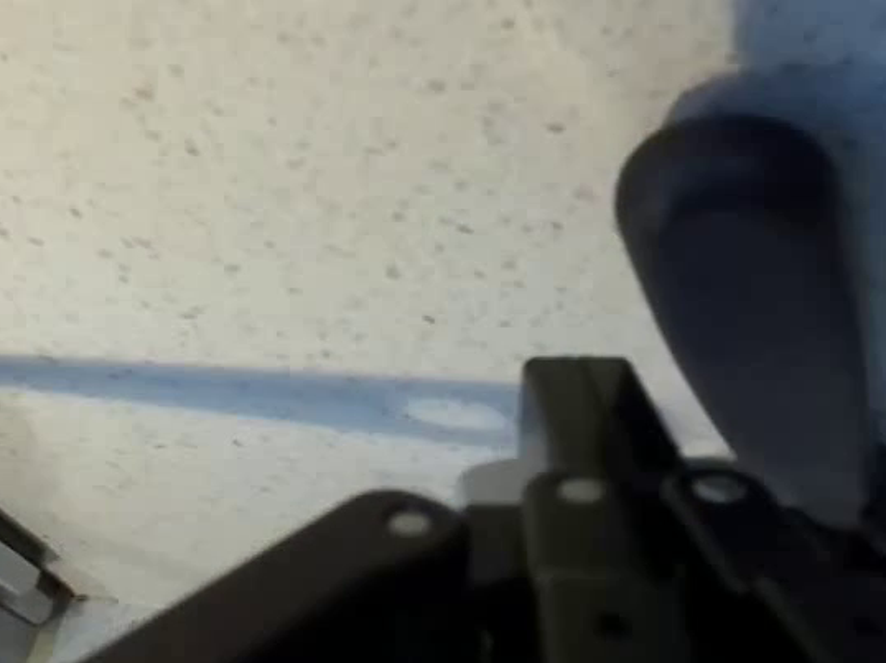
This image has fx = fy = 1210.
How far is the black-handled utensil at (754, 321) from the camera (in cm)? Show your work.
Actual span ≈ 2.8 cm
Edges: (663, 338), (858, 303)
Span in pixels = √((858 - 663)² + (338 - 303)²) = 198 px
Distance from the camera = focal length · actual span / span in pixels = 1210 · 2.8 / 198 = 17.1 cm
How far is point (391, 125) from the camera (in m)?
0.179
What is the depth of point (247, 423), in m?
0.287
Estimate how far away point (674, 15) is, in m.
0.150
